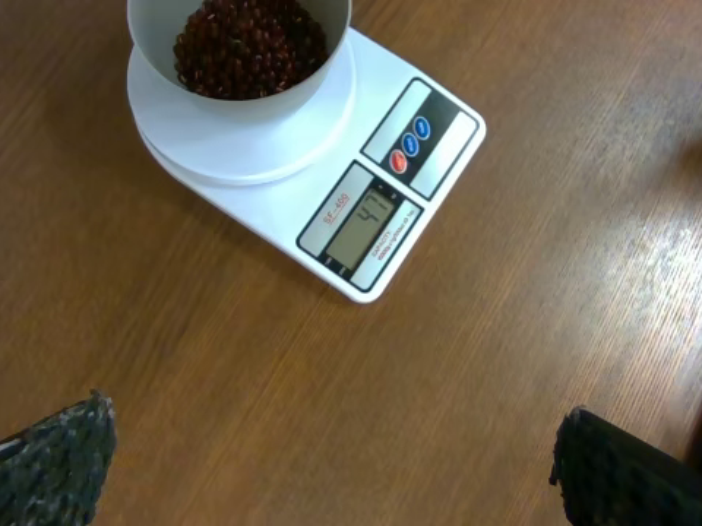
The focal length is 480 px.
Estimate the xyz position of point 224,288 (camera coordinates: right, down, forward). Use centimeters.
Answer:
(-8.2, 1.7, 30.7)

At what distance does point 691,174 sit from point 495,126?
0.144 metres

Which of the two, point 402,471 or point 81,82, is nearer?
point 402,471

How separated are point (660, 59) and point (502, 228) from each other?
187mm

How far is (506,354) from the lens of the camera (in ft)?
1.008

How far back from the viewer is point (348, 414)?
295 millimetres

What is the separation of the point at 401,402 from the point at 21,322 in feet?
0.810

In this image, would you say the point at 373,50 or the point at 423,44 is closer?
the point at 373,50

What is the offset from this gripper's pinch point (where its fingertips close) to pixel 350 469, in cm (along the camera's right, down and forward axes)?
(0.2, 9.2, 19.3)

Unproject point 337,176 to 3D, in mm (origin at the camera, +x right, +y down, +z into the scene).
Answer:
(-9, -55, 302)

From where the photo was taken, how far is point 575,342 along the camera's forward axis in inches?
12.26

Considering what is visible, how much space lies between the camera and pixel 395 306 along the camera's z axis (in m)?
0.310

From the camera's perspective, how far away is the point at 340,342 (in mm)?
303

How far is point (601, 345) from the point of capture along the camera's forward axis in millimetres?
312

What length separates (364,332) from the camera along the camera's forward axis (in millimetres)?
306

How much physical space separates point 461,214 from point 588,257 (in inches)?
3.59

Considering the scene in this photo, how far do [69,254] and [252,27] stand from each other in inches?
7.37

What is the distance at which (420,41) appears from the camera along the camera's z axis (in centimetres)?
35.1

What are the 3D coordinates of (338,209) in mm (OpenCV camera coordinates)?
(-8, -33, 299)

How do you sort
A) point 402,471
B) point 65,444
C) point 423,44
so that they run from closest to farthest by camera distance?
point 65,444 < point 402,471 < point 423,44

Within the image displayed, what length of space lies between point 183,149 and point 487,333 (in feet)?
0.729

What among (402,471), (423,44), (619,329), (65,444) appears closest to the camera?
(65,444)

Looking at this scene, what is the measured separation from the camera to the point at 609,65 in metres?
0.355

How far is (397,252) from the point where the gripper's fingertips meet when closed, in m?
0.213

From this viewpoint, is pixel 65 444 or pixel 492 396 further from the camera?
pixel 492 396

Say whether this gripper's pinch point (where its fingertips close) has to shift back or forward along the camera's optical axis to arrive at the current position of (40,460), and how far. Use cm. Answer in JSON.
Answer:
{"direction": "back", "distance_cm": 2.4}

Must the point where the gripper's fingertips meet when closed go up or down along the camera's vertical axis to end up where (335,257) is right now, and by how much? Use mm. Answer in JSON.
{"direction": "up", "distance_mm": 37}
